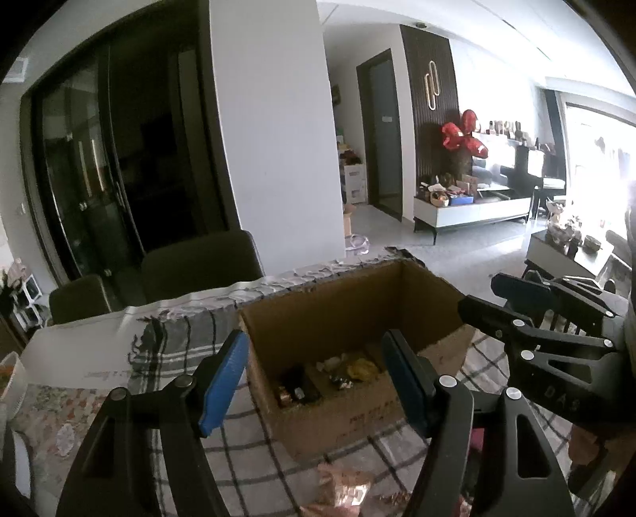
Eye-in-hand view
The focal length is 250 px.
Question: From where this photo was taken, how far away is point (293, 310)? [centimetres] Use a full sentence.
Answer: Point (293, 310) appears at a camera distance of 28.9 centimetres.

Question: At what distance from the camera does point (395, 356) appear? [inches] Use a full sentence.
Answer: Measured from the camera, point (395, 356) is 3.8 inches away.

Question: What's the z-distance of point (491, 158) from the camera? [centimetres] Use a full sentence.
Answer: Point (491, 158) appears at a camera distance of 221.5 centimetres.

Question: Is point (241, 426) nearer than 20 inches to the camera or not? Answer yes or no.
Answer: yes

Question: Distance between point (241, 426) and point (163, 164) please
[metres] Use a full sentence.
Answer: The segment joining point (241, 426) and point (163, 164) has a length of 1.441 metres.

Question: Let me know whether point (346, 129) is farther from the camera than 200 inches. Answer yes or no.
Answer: no

